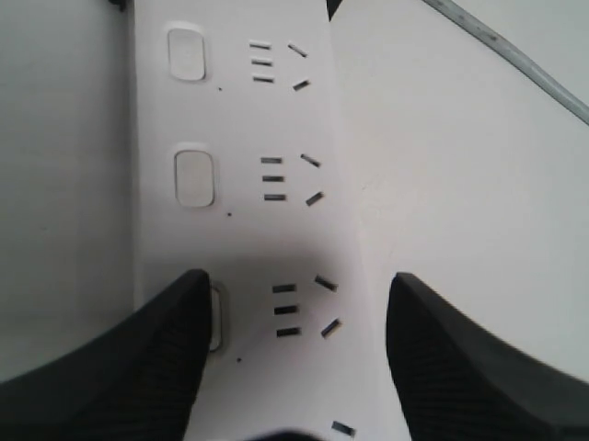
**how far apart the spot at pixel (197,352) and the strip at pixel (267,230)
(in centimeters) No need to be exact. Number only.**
5

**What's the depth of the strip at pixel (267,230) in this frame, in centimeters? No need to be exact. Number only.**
15

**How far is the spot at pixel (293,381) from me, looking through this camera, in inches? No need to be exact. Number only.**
5

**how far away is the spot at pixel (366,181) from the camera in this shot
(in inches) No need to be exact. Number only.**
8

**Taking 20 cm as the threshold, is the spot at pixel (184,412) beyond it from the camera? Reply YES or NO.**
NO

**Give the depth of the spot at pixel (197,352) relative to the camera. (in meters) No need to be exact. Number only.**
0.11

